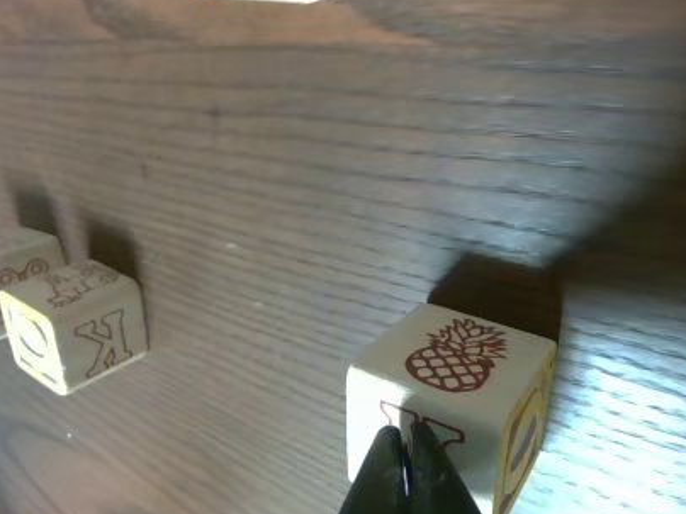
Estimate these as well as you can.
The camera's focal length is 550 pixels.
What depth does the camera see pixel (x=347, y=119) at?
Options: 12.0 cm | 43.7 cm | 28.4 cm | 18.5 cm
12.0 cm
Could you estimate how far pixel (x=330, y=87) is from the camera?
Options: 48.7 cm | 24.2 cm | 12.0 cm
12.0 cm
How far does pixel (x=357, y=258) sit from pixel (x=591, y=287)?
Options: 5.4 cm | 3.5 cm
5.4 cm
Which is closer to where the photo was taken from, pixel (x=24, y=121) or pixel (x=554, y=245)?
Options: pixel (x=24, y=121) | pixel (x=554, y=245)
pixel (x=554, y=245)
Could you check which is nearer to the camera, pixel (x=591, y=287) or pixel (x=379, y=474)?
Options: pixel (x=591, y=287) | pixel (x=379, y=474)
pixel (x=379, y=474)
